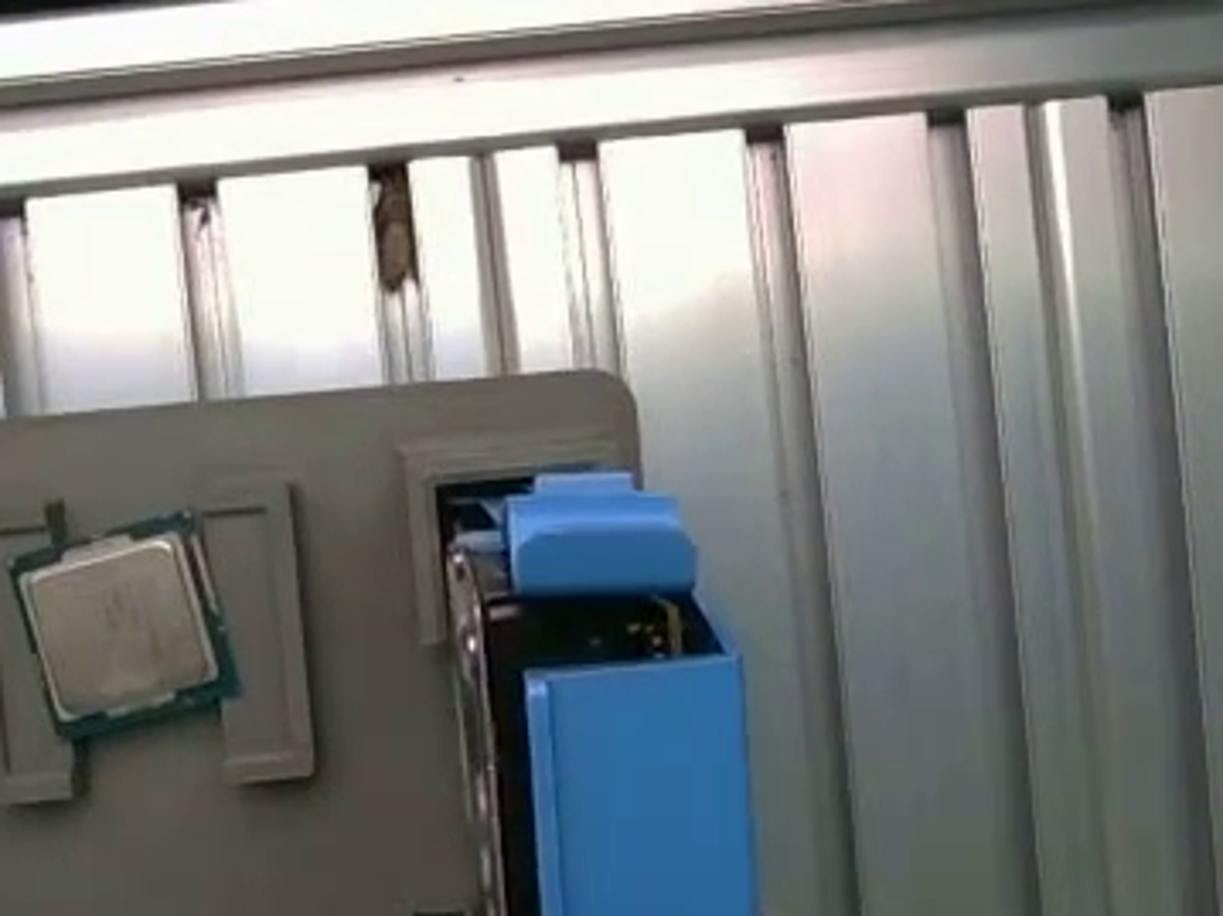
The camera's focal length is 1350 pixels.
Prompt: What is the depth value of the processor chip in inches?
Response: Roughly 10.2 inches from the viewpoint.

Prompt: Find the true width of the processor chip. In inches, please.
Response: About 1.4 inches across.

